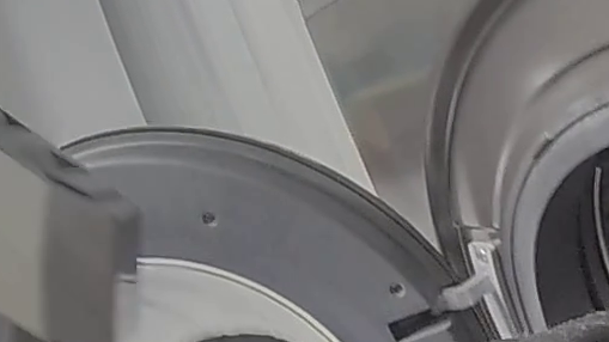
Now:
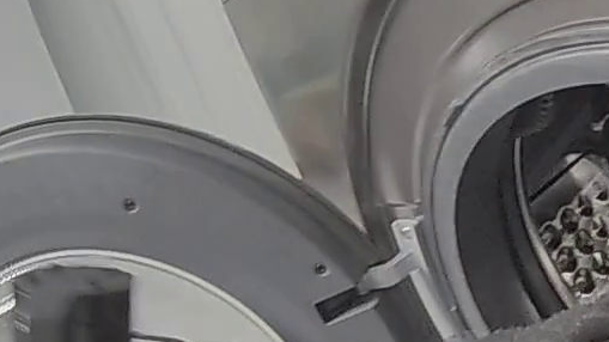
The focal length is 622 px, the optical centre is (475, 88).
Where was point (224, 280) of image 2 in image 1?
[300, 296]
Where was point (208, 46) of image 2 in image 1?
[276, 49]
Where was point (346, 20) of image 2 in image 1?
[435, 47]
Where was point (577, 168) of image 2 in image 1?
out of view
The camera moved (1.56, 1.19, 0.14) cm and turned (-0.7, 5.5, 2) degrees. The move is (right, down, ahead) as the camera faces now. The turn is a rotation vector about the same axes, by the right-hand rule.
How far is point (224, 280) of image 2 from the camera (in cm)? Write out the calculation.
Same point in image 1: (300, 296)
Lens distortion: too large to triangulate
Depth by eye ≈ 36.1 cm
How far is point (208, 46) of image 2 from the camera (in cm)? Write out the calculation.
Same point in image 1: (276, 49)
Lens distortion: too large to triangulate
Depth by eye ≈ 170.2 cm
